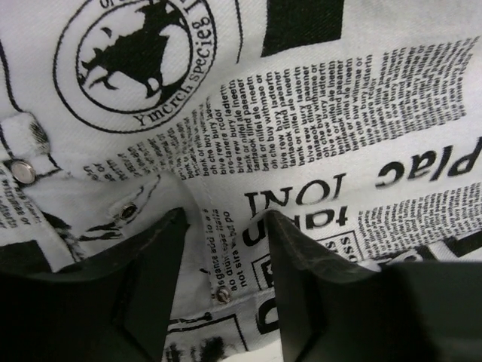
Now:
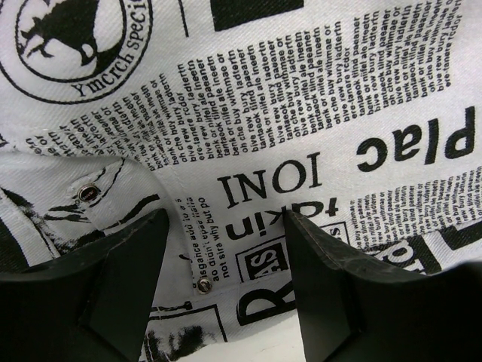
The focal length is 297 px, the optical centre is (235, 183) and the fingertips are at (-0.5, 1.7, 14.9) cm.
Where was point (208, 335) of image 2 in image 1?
[229, 346]
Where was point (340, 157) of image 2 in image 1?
[362, 179]
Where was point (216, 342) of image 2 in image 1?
[237, 352]
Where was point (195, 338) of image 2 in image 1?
[216, 349]
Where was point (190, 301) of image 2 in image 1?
[210, 312]
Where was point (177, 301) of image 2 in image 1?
[197, 312]
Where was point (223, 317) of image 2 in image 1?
[243, 327]
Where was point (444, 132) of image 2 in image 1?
[454, 157]
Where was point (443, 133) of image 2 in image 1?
[453, 157]
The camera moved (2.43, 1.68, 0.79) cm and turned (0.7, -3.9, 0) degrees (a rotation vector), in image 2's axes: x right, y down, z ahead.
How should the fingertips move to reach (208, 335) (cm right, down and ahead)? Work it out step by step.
Match in image 1: (229, 346)
Lens distortion: small
Corrected for the turn = (229, 346) rotated by (-0.7, 3.9, 0) degrees = (249, 351)
Parallax in x = 249 - 208 = 41 px
Pixels from centre = 249 - 235 = 14 px
Depth = (focal length * move right - pixels from centre * move ahead) / parallax = (297 * 2.43 - 14 * 0.79) / 41 = (721.71 - 11.06) / 41 = 710.65 / 41 = 17.3 cm
Right of the camera = (x - centre x) * depth / focal length = (208 - 235) * 17.3 / 297 = -1.6 cm
Down from the camera = (y - centre y) * depth / focal length = (335 - 183) * 17.3 / 297 = 8.9 cm
Offset = (right, down, depth) - fingertips = (-1.6, 8.9, 17.3) - (-0.5, 1.7, 14.9) = (-1.1, 7.2, 2.4) cm
Between the fingers? no
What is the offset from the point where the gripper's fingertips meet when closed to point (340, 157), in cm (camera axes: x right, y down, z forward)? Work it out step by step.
Match in image 1: (362, 179)
Lens distortion: small
Corrected for the turn = (362, 179) rotated by (-0.7, 3.9, 0) degrees = (387, 183)
Parallax in x = 387 - 340 = 47 px
Pixels from centre = 387 - 235 = 152 px
Depth = (focal length * move right - pixels from centre * move ahead) / parallax = (297 * 2.43 - 152 * 0.79) / 47 = (721.71 - 120.08) / 47 = 601.63 / 47 = 12.8 cm
Right of the camera = (x - centre x) * depth / focal length = (340 - 235) * 12.8 / 297 = 4.5 cm
Down from the camera = (y - centre y) * depth / focal length = (157 - 183) * 12.8 / 297 = -1.1 cm
Offset = (right, down, depth) - fingertips = (4.5, -1.1, 12.8) - (-0.5, 1.7, 14.9) = (5.0, -2.8, -2.1) cm
Between the fingers? no
